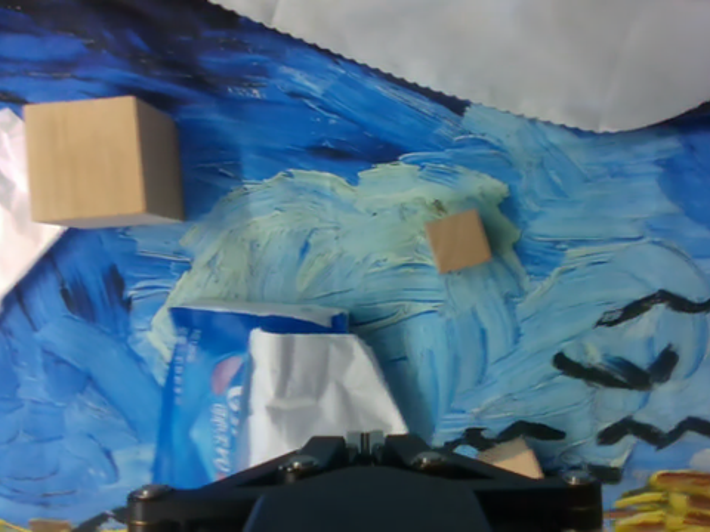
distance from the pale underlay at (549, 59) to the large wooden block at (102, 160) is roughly 25.1cm
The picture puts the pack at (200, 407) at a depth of 34.8cm.
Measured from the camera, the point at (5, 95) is 40.4cm away.
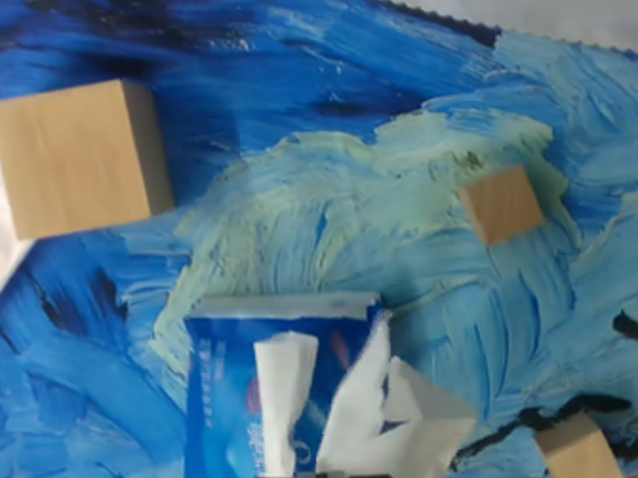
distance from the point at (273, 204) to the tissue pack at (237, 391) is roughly 9.7cm
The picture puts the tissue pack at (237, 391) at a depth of 38.9cm.
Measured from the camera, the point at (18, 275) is 43.5cm away.
